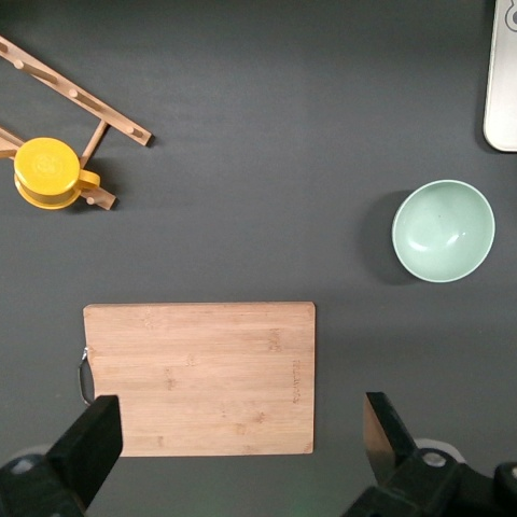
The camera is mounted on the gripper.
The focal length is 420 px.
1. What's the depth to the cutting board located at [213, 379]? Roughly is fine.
61 centimetres
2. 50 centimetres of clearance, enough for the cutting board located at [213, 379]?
yep
